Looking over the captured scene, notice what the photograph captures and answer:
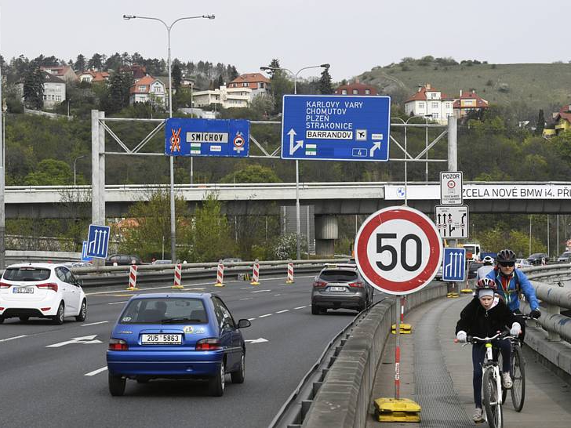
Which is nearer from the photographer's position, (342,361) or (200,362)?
(342,361)

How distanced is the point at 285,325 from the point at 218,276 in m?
28.8

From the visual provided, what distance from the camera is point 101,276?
48730mm

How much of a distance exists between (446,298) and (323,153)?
24.2 feet

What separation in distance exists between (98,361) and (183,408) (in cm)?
558

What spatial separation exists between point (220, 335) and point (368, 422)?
129 inches

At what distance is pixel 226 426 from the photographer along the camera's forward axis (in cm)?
1175

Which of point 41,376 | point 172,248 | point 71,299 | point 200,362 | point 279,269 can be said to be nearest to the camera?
point 200,362

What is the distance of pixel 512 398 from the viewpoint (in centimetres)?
1196

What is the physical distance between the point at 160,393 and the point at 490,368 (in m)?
5.21

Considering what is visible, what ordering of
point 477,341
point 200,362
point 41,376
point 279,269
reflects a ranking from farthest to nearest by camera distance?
1. point 279,269
2. point 41,376
3. point 200,362
4. point 477,341

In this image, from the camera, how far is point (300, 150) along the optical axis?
1805 inches

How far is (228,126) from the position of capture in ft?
152

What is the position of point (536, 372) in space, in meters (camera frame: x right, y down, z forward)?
(3.29, 2.08, 15.33)

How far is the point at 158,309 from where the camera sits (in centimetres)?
1429

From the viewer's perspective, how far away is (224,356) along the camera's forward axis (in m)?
14.3

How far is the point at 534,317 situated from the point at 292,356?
833cm

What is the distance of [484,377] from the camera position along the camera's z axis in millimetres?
10796

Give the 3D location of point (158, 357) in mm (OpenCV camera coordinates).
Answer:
(-1489, 1683, 13780)

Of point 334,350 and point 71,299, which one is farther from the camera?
point 71,299

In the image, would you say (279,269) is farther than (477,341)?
Yes

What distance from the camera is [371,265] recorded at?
10.9 metres

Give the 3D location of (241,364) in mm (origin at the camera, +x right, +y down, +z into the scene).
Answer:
(-587, 1999, 15506)
